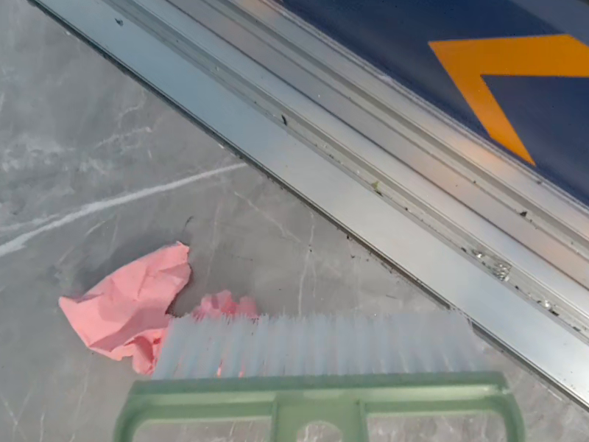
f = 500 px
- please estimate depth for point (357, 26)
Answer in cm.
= 26.2
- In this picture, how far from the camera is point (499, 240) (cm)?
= 22.4
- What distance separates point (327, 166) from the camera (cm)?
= 23.9
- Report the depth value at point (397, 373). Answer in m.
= 0.117
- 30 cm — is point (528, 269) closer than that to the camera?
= Yes.
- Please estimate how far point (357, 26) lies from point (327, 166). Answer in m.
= 0.074
